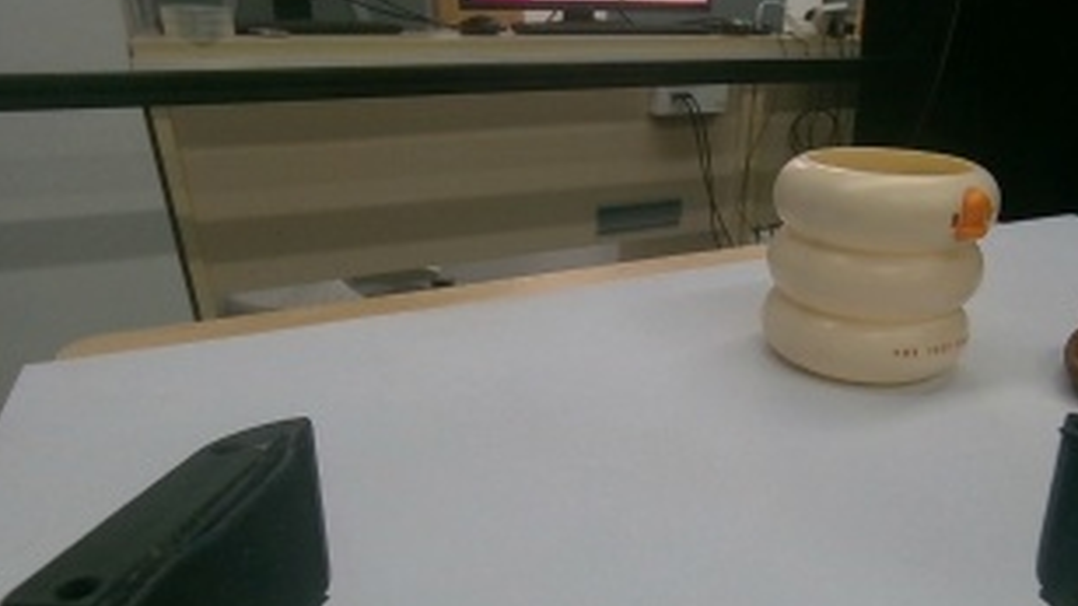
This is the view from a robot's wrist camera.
Prompt: Sliding the cup straight sideways out of the frame, which way is the longer trip, right or left?
Response: left

Prompt: To drag the cup away from the centre of the photo, which way should it be pulled, right or left?
Response: right

